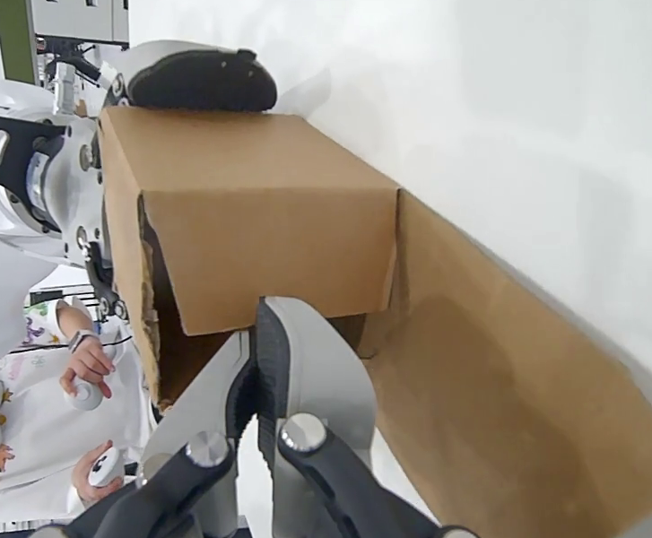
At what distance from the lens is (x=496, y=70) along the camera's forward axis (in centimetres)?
10.7

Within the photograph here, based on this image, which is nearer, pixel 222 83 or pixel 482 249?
pixel 482 249

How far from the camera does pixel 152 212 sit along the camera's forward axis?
10.8cm

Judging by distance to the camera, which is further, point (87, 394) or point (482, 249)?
point (87, 394)

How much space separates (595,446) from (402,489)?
0.081m

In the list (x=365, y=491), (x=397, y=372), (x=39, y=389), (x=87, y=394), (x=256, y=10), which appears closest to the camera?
(x=365, y=491)

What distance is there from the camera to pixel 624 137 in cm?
8.4

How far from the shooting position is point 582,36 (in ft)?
0.292

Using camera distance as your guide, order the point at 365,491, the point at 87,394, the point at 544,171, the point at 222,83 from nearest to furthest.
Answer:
the point at 365,491, the point at 544,171, the point at 222,83, the point at 87,394

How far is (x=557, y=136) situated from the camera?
0.312ft

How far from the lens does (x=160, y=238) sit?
0.110m

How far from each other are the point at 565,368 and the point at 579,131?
0.158ft

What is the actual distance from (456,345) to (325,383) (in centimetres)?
4.6

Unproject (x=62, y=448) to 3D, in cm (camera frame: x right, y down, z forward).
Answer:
(-52.9, 35.3, 76.3)

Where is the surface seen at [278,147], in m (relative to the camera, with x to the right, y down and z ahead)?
(-0.017, -0.042, 0.151)

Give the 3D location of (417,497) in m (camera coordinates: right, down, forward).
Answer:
(0.032, 0.078, 0.143)

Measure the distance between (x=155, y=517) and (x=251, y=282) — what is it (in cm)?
7.1

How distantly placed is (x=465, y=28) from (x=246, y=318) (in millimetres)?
94

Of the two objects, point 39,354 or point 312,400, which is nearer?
point 312,400

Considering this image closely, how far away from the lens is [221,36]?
25.5 centimetres

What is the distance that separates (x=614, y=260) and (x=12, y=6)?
923mm

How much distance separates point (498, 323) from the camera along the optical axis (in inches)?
4.26

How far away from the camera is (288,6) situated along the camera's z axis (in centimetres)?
18.6
